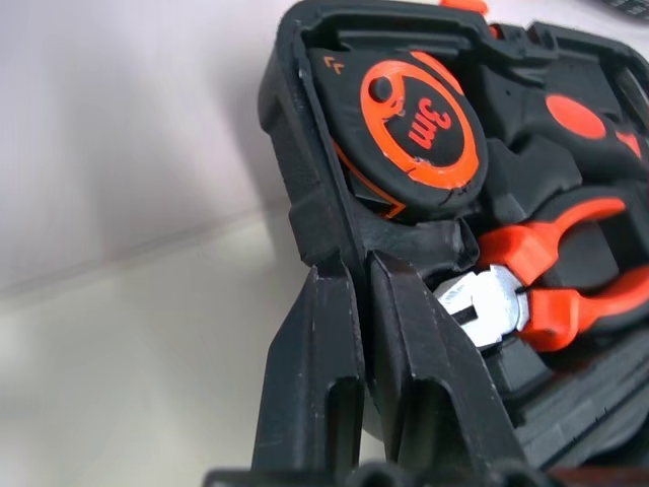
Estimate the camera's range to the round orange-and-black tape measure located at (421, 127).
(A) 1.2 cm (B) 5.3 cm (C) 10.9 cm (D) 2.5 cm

(C) 10.9 cm

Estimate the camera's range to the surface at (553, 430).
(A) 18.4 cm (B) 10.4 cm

(B) 10.4 cm

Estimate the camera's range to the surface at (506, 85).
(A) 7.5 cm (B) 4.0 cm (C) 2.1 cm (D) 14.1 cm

(D) 14.1 cm

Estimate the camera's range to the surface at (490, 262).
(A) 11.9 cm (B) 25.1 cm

(A) 11.9 cm

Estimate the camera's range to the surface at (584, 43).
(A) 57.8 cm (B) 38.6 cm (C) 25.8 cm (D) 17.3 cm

(D) 17.3 cm

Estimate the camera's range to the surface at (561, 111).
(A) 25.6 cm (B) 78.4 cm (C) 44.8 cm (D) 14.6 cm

(D) 14.6 cm

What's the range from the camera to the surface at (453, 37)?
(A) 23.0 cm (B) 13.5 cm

(B) 13.5 cm

